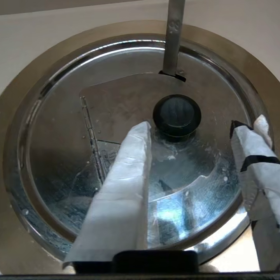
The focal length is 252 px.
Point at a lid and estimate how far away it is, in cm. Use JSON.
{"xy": [56, 155], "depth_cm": 22.7}
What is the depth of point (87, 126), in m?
0.242
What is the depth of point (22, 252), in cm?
18.1
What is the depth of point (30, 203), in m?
0.202
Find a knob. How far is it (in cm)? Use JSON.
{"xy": [176, 115], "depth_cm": 22.6}
